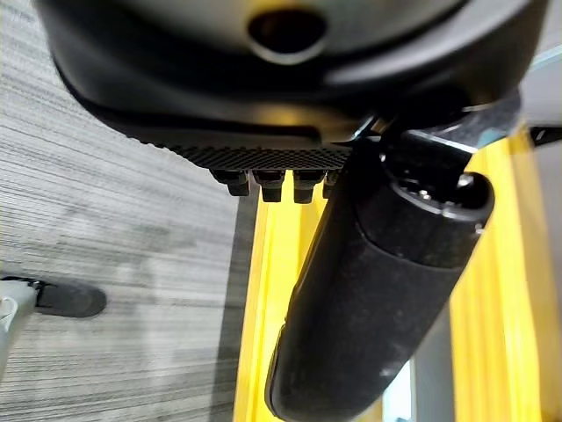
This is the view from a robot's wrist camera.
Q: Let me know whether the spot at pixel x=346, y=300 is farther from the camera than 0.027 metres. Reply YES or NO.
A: YES
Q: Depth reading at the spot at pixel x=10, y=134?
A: Depth: 0.473 metres.
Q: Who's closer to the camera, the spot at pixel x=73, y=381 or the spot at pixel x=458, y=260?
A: That would be the spot at pixel x=458, y=260.
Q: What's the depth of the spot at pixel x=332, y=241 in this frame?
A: The camera is 0.064 metres from the spot at pixel x=332, y=241.
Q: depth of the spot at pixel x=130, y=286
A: Maybe 0.544 metres.
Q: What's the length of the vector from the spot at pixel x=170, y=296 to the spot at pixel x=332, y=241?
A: Estimated: 0.612 metres.
